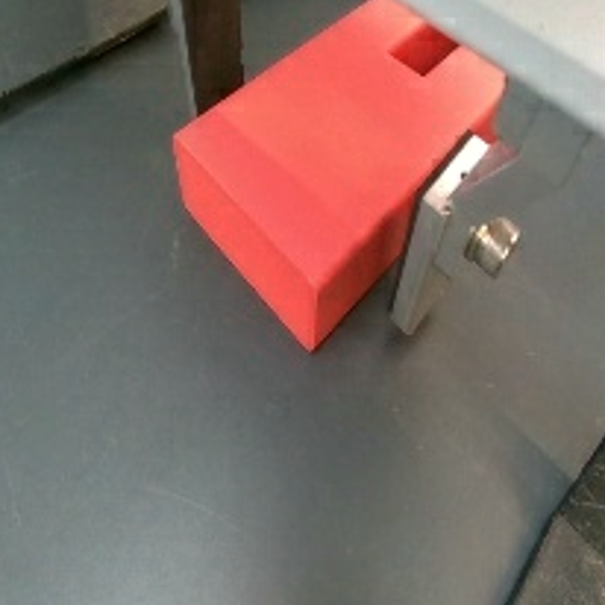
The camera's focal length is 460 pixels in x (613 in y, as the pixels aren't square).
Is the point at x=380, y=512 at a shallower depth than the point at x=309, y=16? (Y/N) Y
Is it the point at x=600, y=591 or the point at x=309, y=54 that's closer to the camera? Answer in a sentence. The point at x=600, y=591 is nearer the lens.
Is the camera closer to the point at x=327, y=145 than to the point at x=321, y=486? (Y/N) N
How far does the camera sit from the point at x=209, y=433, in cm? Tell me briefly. Looks like 12.1 centimeters.
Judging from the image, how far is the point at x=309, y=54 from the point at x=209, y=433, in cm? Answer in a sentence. My estimate is 10.3 centimeters.
